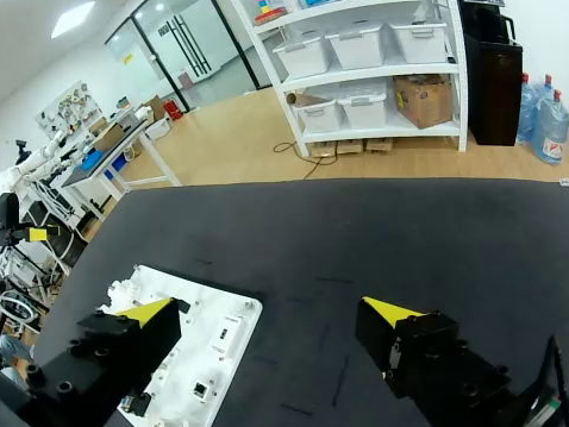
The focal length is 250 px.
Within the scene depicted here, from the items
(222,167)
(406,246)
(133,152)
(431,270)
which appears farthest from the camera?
(133,152)

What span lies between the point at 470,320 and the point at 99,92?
4258 mm

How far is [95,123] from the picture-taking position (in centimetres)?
247.8

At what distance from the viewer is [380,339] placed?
8.1 cm

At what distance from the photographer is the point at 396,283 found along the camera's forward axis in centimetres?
25.3

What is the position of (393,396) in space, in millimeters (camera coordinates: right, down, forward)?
(107, 178, 180)

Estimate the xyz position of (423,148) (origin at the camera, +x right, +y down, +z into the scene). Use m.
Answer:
(0.857, -0.406, 1.354)

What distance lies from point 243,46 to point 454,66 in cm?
262.0

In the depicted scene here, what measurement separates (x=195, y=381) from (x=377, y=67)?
1429mm

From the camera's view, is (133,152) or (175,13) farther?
(133,152)

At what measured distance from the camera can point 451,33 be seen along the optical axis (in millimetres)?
806

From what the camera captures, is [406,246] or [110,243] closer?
[406,246]

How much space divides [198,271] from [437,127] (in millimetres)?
1457

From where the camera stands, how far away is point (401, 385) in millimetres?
62

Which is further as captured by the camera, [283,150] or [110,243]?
[283,150]

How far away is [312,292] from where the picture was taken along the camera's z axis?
0.949 feet

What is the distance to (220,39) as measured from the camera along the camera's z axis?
2.604 meters

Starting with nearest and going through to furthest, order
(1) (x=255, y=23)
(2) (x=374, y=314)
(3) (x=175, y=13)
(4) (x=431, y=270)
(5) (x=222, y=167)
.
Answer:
(2) (x=374, y=314)
(4) (x=431, y=270)
(1) (x=255, y=23)
(5) (x=222, y=167)
(3) (x=175, y=13)

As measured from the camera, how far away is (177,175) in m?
2.246

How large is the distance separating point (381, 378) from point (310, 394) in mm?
75

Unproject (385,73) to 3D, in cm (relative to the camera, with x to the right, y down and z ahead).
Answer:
(52.8, -73.6, 109.7)

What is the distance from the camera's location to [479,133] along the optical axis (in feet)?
3.705

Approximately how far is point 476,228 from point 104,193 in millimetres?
3710
